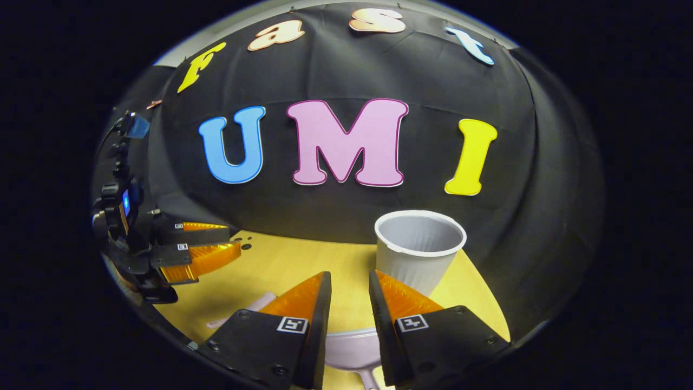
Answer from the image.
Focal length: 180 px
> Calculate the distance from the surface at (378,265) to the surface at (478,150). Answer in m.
About 0.529 m
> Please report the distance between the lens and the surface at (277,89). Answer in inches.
About 16.0 in
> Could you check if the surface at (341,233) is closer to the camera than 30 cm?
Nope
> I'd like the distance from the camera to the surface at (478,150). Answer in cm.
About 44.2 cm
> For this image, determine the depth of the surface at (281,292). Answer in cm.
About 42.8 cm
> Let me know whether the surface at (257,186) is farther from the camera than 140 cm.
Nope
